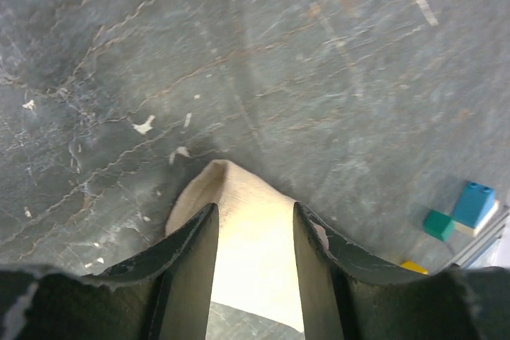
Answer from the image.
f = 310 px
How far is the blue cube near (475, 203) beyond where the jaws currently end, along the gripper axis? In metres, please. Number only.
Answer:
0.148
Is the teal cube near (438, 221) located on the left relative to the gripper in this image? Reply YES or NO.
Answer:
NO
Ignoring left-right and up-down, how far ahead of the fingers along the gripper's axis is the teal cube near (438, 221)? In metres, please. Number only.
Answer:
0.112
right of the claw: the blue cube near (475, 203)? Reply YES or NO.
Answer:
YES
